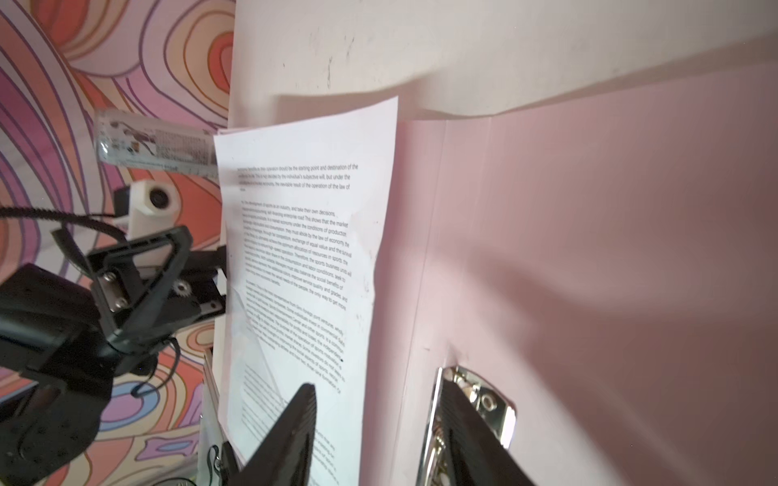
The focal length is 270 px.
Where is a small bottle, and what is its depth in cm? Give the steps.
Position in the image: (155, 145)
Endpoints: (153, 169), (162, 120)
Span in the image = sqrt((162 - 153)^2 + (169 - 120)^2) = 50 px
True span ≈ 5.5 cm
Distance = focal length * true span / span in the image = 270 * 5.5 / 50 = 29.7 cm
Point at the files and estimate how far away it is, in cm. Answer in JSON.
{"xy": [303, 252], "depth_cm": 20.2}
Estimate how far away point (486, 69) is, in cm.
11.4
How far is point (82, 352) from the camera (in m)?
0.257
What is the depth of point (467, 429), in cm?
7.0
